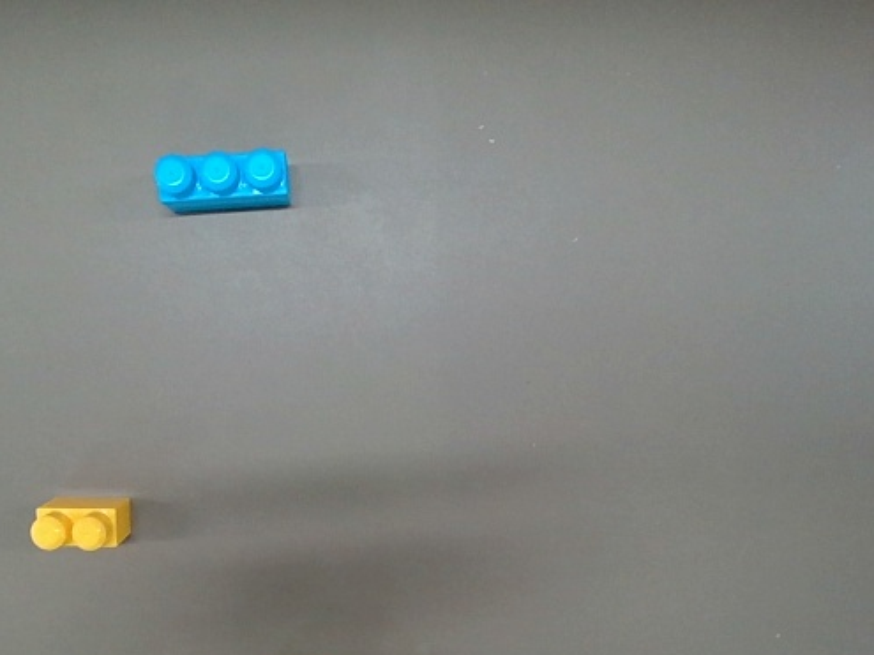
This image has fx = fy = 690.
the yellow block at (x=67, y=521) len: 3 inches
